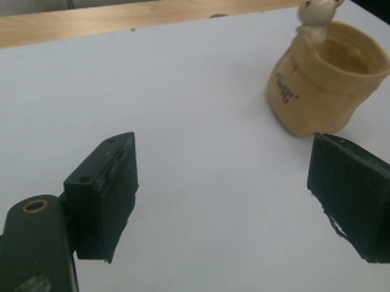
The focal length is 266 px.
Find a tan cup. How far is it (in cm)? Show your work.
Position in the image: (328, 83)
Edge pixels: (290, 44), (359, 103)
Apparent span = sqrt((359 - 290)^2 + (103 - 44)^2) = 91 px
True span ≈ 7.2 cm
Distance from the camera = focal length * true span / apparent span = 266 * 7.2 / 91 = 21.0 cm
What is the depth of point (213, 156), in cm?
22.2
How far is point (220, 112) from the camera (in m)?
0.26
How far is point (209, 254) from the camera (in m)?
0.17
